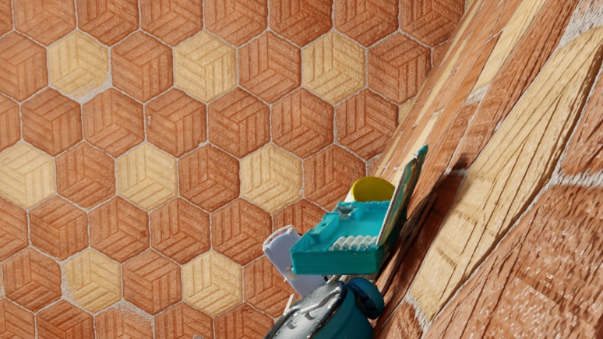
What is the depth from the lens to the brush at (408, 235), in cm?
80.0
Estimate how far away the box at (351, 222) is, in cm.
80.3
